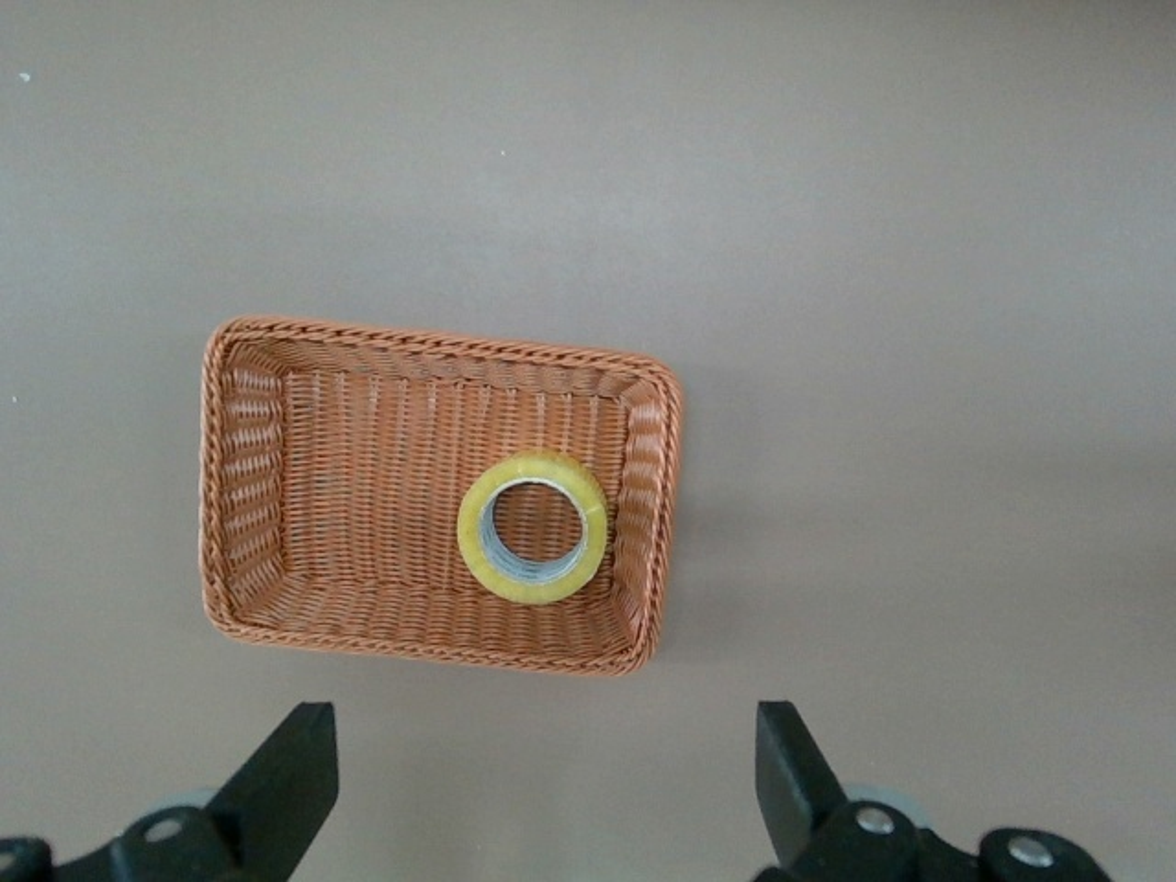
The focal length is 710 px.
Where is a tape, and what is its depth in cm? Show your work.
Location: (520, 579)
Edge pixels: (532, 452), (532, 603)
Size in pixels = 603 − 452 = 151 px
Real size ≈ 11.3 cm
Depth = focal length × real size / size in pixels = 710 × 11.3 / 151 = 53.1 cm
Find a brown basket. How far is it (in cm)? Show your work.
Location: (350, 436)
Edge pixels: (203, 474), (669, 519)
Size in pixels = √((669 − 203)² + (519 − 474)²) = 468 px
Real size ≈ 33.9 cm
Depth = focal length × real size / size in pixels = 710 × 33.9 / 468 = 51.4 cm
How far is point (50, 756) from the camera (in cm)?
60.8
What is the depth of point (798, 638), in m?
0.597
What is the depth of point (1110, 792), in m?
0.621
